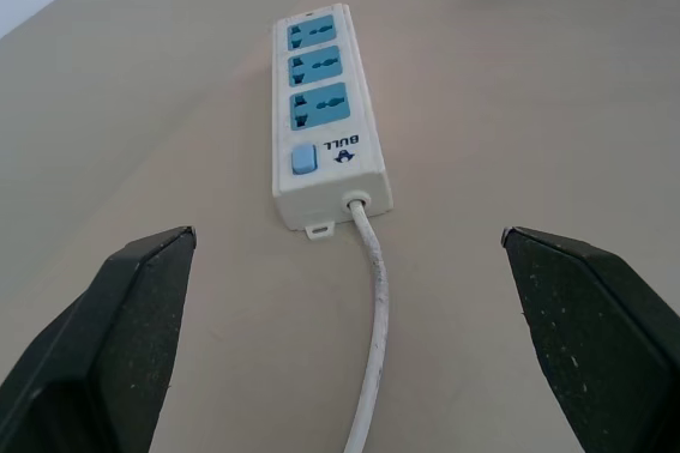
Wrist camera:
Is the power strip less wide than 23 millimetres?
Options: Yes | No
No
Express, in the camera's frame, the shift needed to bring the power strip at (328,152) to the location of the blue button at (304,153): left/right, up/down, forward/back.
left by 12 millimetres, down by 0 millimetres and forward by 1 millimetre
